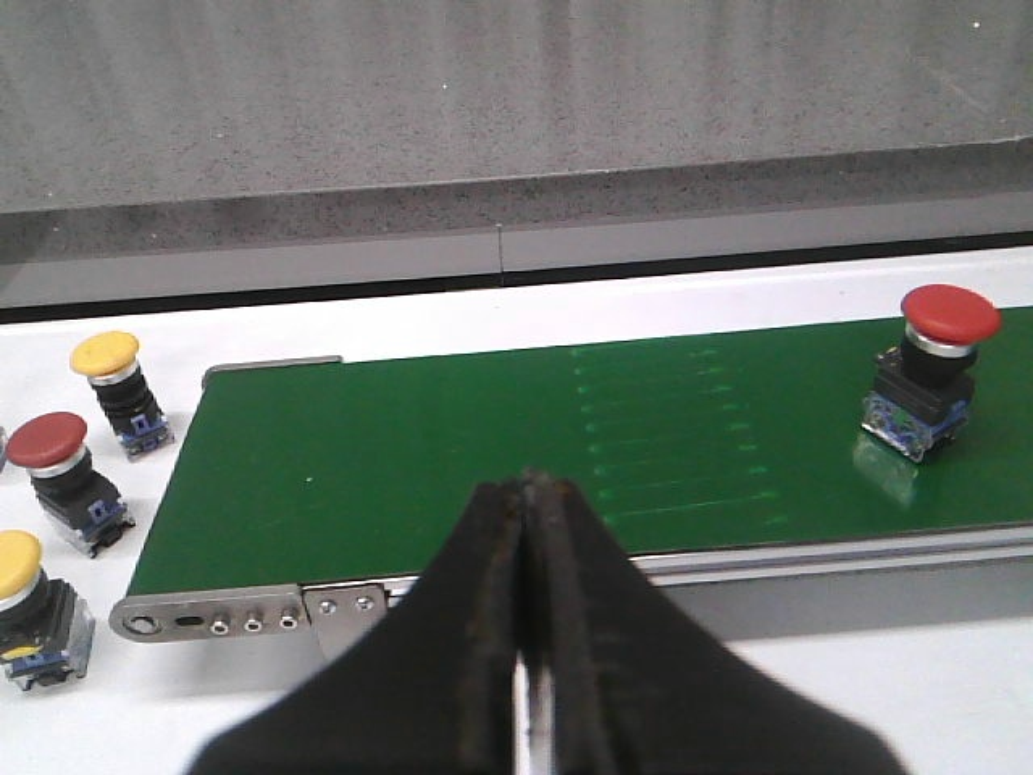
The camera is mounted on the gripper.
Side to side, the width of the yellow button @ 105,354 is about thirty-five millimetres.
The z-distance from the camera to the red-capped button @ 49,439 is four hundred four millimetres.
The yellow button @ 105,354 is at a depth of four hundred sixty-one millimetres.
